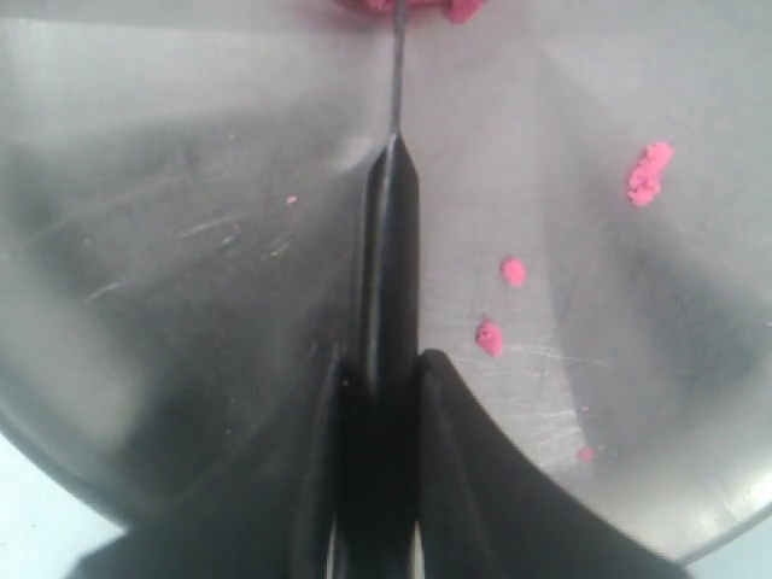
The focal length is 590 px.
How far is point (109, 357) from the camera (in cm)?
12.4
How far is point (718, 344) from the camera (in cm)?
15.3
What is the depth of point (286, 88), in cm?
12.6
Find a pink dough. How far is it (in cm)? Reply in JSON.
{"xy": [644, 186], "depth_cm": 14.4}
